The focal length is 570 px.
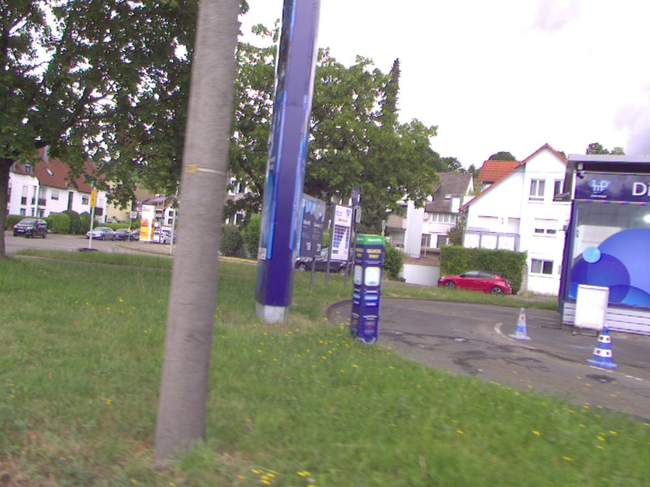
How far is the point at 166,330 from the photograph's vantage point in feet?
23.6

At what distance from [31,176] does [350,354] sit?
74.6 m

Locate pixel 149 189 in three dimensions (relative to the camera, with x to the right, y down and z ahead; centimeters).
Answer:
(-353, -105, 1135)

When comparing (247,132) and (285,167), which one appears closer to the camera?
(285,167)

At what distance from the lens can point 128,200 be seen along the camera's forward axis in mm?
11838

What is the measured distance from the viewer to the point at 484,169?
4526 centimetres

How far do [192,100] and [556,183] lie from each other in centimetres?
4148

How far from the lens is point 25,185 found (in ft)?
230

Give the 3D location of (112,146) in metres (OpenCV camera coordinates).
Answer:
(-4.71, -2.08, 12.52)

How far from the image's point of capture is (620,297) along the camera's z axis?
557 inches

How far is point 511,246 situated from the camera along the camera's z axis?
4019cm

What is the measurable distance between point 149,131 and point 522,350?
885 centimetres

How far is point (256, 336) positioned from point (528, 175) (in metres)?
37.8

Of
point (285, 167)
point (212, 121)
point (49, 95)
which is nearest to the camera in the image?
point (212, 121)

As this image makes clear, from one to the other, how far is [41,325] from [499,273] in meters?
32.3

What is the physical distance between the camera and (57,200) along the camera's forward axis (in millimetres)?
73828

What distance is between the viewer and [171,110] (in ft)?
43.5

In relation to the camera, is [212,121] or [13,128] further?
[13,128]

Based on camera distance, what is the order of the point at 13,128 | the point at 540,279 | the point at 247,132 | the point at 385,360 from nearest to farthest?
the point at 385,360 < the point at 13,128 < the point at 247,132 < the point at 540,279

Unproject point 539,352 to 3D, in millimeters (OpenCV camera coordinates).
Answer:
(3752, 1847, 10296)

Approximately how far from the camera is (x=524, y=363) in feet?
29.0

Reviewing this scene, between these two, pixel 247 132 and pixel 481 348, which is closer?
pixel 481 348

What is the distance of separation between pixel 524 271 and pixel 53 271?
2962 centimetres
